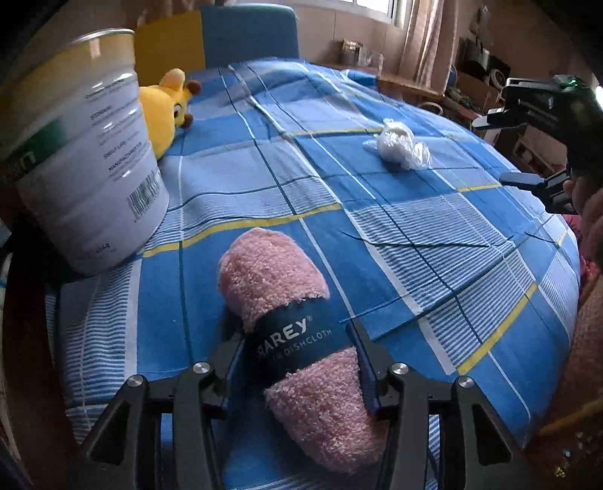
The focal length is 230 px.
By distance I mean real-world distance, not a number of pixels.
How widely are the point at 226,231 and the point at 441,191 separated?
0.775ft

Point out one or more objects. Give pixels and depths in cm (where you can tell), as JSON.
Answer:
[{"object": "rolled pink dishcloth", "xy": [286, 302], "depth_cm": 9.7}, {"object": "large white tin can", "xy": [86, 151]}, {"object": "blue plaid bedsheet", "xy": [433, 245], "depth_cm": 16.9}, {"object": "yellow giraffe plush", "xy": [169, 109], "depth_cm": 18.8}]

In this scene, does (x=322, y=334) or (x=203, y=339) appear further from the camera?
(x=203, y=339)

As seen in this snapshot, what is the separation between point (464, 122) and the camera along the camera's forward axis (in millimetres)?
1225

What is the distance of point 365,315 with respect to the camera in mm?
129

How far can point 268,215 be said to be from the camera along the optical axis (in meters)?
0.178

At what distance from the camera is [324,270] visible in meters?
0.149

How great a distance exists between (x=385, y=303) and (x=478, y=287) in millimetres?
89

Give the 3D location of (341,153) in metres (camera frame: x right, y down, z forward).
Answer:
(0.050, -0.131, 0.251)

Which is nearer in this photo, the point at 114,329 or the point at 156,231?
the point at 114,329

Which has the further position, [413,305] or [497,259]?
[497,259]

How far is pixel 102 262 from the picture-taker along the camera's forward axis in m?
0.130

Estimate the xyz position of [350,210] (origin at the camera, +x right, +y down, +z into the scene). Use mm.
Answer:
(43, -44, 187)

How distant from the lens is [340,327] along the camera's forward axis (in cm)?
10.2

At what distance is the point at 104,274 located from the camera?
0.134m

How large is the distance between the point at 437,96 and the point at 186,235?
124.8 cm

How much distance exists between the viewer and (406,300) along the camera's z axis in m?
0.136

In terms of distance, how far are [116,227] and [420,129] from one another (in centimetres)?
48.6
